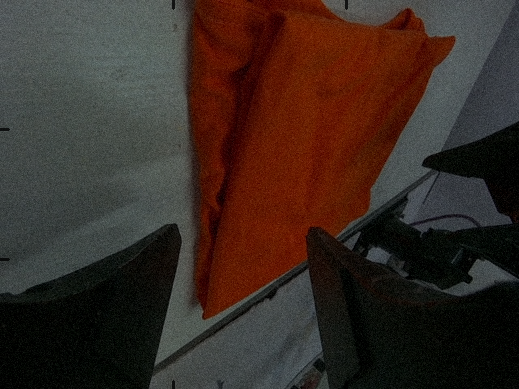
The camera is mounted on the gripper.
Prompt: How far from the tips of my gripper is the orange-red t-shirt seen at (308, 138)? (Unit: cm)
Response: Close to 10.1 centimeters.

